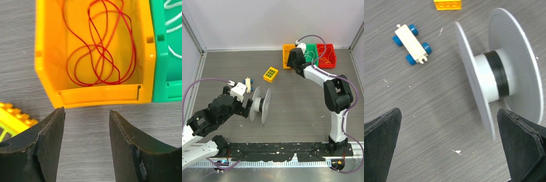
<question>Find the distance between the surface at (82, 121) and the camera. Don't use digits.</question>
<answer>twenty-five centimetres</answer>
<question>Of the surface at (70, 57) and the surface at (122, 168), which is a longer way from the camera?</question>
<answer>the surface at (70, 57)</answer>
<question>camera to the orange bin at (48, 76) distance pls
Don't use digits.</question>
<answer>nineteen centimetres</answer>
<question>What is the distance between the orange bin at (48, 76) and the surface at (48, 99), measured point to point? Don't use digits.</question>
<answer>seven centimetres</answer>
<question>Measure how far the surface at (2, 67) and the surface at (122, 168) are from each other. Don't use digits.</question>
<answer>twenty-six centimetres</answer>
